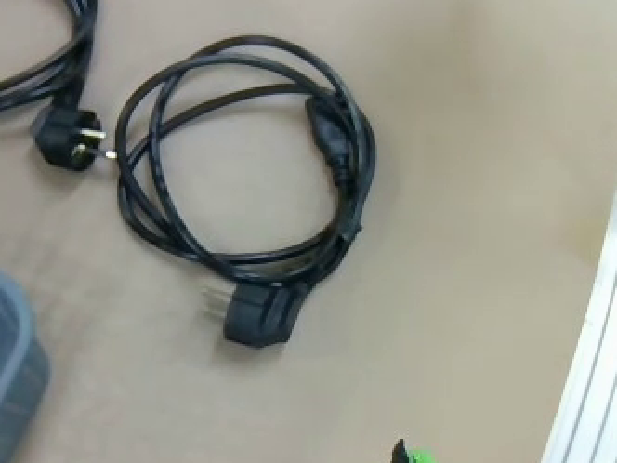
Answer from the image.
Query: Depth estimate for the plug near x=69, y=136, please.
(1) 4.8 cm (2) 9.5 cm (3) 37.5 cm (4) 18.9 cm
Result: 3
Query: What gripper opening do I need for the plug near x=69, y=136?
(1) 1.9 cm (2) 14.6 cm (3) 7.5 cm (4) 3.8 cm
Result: 4
